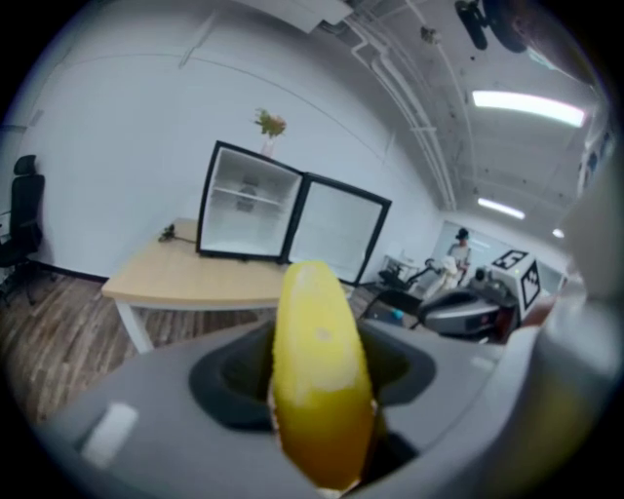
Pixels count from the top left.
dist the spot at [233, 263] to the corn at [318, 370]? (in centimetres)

65.1

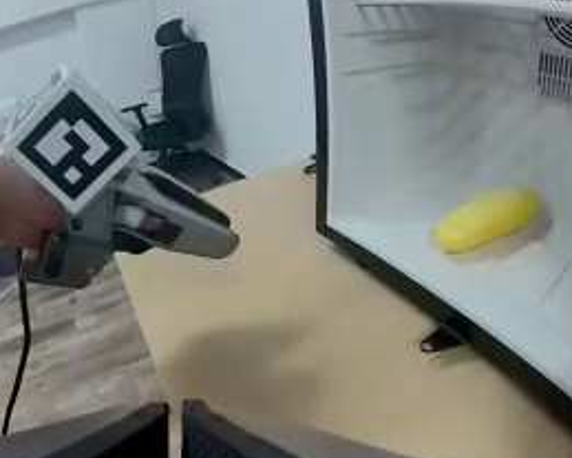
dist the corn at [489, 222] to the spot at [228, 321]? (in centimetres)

29.9

